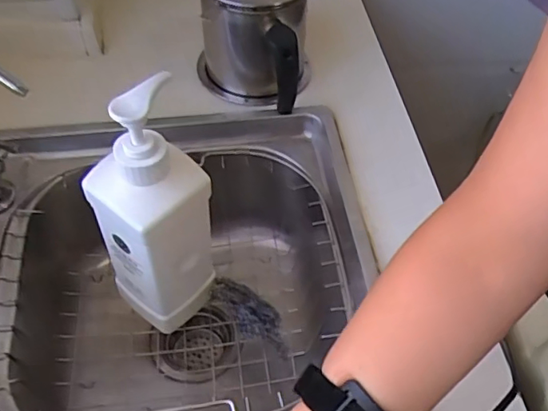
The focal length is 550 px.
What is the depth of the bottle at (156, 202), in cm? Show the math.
Opposite edges: (113, 98), (192, 316)
Physical size: about 20.5 cm
Size in the image = sqrt((192 - 113)^2 + (316 - 98)^2) = 232 px
Distance from the camera = focal length * physical size / size in the image = 550 * 20.5 / 232 = 48.6 cm
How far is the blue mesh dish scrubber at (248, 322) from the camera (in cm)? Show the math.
Opposite edges: (211, 289), (288, 349)
Physical size: about 10.4 cm
Size in the image = sqrt((288 - 211)^2 + (349 - 289)^2) = 98 px
Distance from the camera = focal length * physical size / size in the image = 550 * 10.4 / 98 = 58.4 cm
